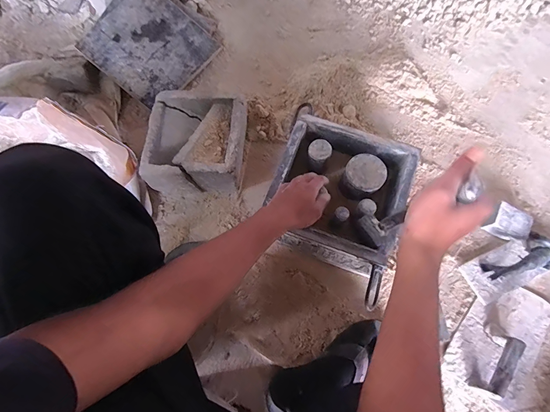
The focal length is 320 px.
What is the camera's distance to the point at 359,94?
791 millimetres

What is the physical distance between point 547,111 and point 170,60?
2.946 feet

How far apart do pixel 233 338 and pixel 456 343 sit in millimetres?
433

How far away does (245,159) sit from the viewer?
747 millimetres

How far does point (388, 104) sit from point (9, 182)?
2.485 ft

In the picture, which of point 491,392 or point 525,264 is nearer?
point 491,392

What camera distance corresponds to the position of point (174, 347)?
29.3 cm

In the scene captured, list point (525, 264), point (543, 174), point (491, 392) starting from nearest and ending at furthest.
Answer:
1. point (491, 392)
2. point (525, 264)
3. point (543, 174)

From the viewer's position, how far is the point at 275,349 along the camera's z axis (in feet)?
2.051

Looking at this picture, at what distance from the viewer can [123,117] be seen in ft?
2.557

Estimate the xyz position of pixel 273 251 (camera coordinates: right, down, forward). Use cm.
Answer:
(-0.5, 9.9, 67.5)

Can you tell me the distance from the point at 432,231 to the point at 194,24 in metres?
0.773

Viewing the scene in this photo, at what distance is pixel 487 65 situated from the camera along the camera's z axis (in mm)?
822

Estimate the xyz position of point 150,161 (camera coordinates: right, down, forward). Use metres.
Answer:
(-0.262, -0.092, 0.664)

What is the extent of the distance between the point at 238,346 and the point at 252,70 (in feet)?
2.150

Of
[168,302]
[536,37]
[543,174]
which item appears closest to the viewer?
[168,302]

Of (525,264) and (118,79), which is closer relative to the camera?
(525,264)

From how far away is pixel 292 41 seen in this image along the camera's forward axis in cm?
84.9

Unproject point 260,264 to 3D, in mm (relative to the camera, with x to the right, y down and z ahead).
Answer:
(-33, 127, 671)

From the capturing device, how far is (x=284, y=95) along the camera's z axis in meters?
0.798

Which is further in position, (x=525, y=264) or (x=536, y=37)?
(x=536, y=37)

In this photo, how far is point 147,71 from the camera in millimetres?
790

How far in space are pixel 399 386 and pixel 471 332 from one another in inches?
16.52
